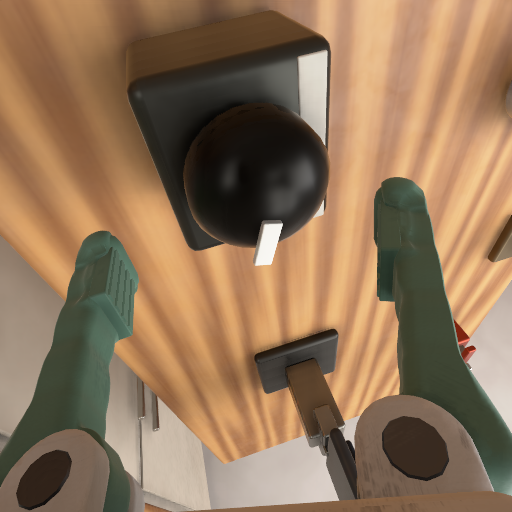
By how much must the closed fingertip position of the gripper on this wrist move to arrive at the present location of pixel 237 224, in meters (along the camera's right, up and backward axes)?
(-0.005, 0.006, -0.021)

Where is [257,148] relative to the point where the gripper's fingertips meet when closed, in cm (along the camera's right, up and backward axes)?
(0.5, 3.7, -0.4)

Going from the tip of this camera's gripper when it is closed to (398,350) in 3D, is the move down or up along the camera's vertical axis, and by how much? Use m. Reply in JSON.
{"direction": "down", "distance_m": 0.032}

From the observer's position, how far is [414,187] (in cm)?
11.2

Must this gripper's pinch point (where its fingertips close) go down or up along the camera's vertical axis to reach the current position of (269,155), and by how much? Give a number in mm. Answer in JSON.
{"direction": "up", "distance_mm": 34}

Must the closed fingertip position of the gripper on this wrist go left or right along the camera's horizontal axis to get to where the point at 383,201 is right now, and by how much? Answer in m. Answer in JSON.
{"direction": "right", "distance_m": 0.049}

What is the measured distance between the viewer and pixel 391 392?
2.833 ft

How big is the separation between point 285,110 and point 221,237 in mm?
69

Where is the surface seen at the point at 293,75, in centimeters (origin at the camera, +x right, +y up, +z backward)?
(1.8, 8.6, -15.5)

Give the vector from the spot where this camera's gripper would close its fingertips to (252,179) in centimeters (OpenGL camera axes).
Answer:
(0.2, 2.4, -0.6)

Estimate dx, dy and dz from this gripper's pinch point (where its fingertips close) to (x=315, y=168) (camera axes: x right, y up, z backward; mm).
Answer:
(32, 32, -17)

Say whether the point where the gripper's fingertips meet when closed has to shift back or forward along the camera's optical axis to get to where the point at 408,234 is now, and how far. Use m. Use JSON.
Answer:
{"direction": "back", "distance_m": 0.038}

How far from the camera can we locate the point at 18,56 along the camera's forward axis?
0.619 ft

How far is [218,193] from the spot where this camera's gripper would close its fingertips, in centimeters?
2.6

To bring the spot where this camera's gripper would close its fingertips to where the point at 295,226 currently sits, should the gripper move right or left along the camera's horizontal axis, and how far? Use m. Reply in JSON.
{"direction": "right", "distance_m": 0.024}

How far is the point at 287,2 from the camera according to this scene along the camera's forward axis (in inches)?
8.12

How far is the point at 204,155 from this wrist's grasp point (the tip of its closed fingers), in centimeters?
4.1

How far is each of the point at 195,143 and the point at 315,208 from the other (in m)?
0.068

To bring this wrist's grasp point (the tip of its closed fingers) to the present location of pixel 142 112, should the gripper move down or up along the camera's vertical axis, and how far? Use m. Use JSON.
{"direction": "up", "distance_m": 0.057}

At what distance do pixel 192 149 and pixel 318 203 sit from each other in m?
0.068
